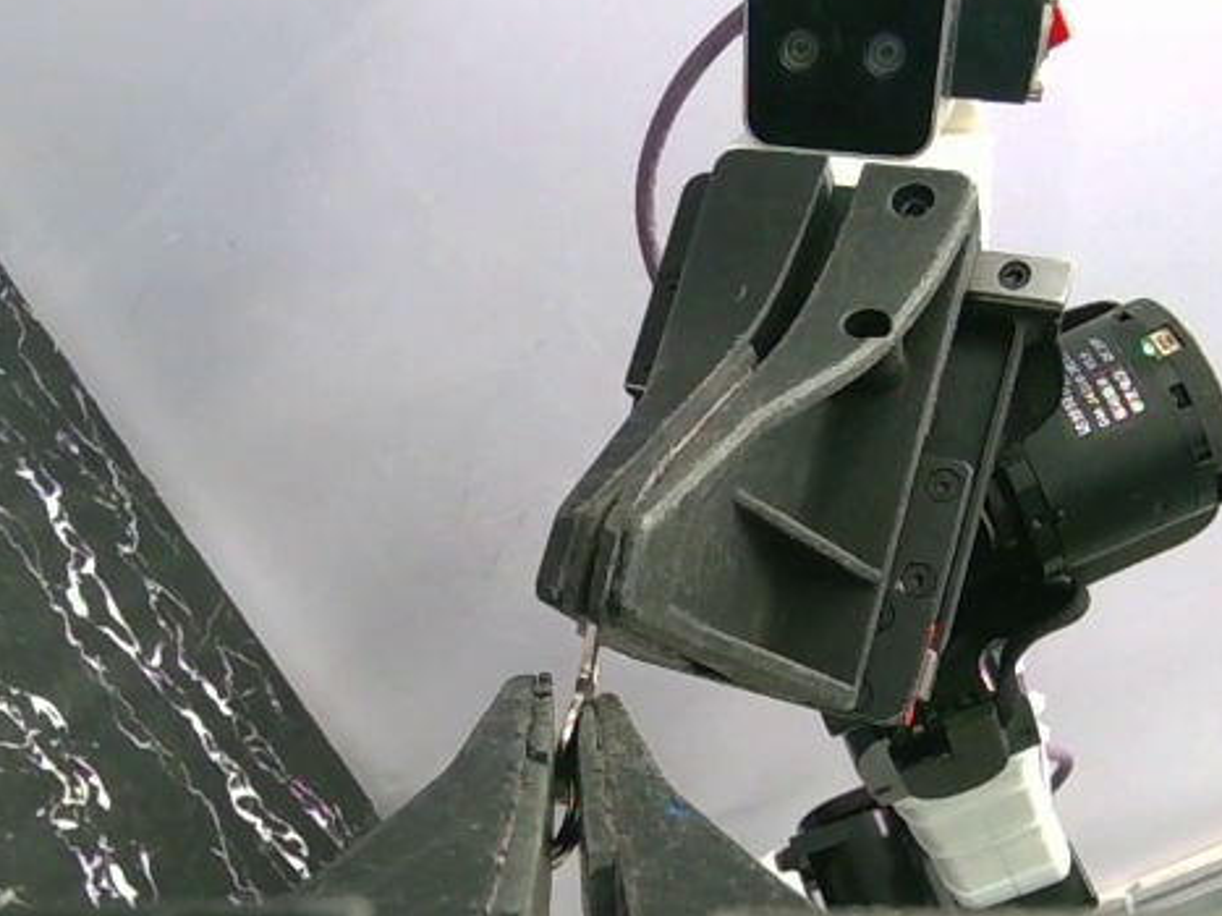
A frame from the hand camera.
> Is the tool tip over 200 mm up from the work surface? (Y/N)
Y
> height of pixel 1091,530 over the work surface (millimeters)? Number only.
522
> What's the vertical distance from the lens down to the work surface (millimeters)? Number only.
505
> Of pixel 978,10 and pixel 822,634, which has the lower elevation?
pixel 822,634
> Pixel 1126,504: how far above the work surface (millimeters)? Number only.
532
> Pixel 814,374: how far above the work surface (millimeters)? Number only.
492
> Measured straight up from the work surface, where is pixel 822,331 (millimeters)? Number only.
496
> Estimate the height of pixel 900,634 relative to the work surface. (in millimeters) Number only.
481
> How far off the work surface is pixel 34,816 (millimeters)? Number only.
0
